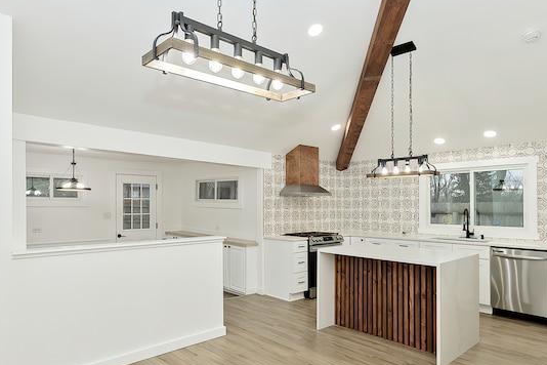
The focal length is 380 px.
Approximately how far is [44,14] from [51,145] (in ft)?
4.74

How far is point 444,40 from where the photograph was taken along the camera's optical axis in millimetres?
3956

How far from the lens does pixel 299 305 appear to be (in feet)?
17.4

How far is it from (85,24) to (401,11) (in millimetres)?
2703

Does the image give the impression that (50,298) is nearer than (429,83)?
Yes

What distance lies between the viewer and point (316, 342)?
384 cm

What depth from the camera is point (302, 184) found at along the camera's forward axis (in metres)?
6.10

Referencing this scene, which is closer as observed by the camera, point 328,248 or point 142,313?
point 142,313

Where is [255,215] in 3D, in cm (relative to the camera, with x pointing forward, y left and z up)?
(604, 28, -53)

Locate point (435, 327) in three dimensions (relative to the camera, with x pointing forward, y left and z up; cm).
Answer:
(356, -152, -136)

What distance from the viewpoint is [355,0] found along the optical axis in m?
3.54

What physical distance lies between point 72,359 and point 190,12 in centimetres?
296

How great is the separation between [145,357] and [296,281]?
8.41 feet

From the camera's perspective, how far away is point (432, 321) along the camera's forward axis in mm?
3657

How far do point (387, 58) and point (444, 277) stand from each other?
7.76 ft

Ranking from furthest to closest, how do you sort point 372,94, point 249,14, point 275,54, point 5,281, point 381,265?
point 372,94 → point 381,265 → point 249,14 → point 5,281 → point 275,54

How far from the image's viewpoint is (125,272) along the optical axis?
3.41m

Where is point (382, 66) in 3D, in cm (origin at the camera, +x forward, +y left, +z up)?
(436, -123, 130)

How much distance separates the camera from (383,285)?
4051 mm

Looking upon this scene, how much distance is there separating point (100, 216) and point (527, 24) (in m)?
6.58

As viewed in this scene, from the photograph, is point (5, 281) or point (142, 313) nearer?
point (5, 281)

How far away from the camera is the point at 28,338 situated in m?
2.84

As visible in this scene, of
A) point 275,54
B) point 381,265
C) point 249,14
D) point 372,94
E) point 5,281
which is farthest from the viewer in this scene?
point 372,94
